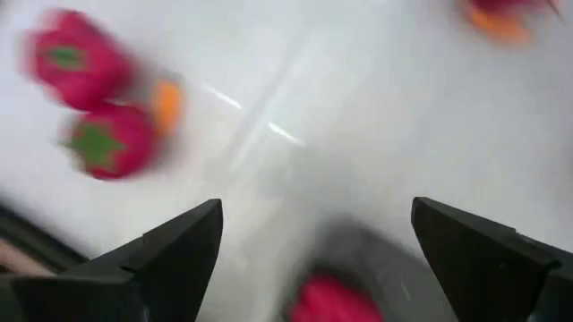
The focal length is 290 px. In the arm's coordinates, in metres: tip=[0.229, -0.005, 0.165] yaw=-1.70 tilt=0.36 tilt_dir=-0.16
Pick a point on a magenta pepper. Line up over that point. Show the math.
Magenta pepper: pixel (336, 300)
Going straight down, the gripper lands at: (298, 185)
Error right in the image ≈ 0.030 m
Error up in the image ≈ -0.093 m
Image right, in the arm's axes = (cos(yaw), sin(yaw)) = (cos(-1.70), sin(-1.70)) = (-0.129, -0.992)
Image up, in the arm's axes = (-sin(yaw), cos(yaw)) = (0.992, -0.129)
Move = error right * image right + error up * image up = 0.030 * (-0.129, -0.992) + (-0.093) * (0.992, -0.129) = (-0.096, -0.018) m
Goal = tip + move = (0.229, -0.005) + (-0.096, -0.018) = (0.133, -0.023) m
Distance to move = sqrt((-0.096)^2 + (-0.018)^2) = 0.098 m
Lined up already (within 0.02 m)? 0.098 >= 0.02, so no
